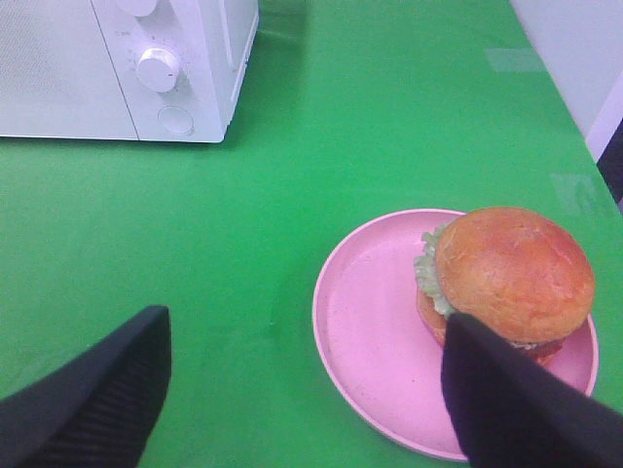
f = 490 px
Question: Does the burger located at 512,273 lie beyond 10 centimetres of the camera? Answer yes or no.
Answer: Yes.

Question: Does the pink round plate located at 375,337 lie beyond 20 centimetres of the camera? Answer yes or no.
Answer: Yes.

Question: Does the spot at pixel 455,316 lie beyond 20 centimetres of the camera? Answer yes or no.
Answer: No.

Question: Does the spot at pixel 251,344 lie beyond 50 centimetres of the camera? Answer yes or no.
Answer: No.

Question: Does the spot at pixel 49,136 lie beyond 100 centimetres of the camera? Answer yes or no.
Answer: No.

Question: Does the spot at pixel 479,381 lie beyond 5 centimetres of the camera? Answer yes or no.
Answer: Yes.

